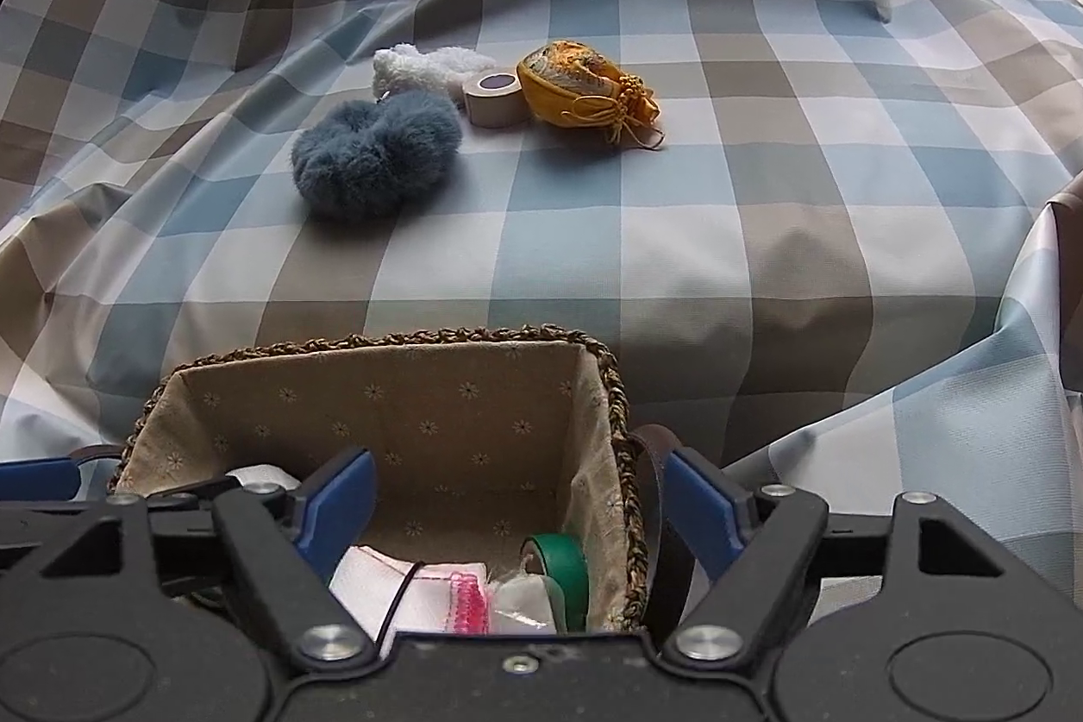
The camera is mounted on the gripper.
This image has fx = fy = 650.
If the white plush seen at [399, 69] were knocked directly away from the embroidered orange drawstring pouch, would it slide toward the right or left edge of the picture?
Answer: left
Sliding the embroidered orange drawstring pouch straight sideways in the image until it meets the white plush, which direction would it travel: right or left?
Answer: left
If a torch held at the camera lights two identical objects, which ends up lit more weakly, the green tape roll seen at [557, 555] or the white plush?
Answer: the white plush
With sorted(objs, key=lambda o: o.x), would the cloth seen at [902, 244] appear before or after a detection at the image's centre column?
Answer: after
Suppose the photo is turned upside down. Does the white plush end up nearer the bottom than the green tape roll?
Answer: yes
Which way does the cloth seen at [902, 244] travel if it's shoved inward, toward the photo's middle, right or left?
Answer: left
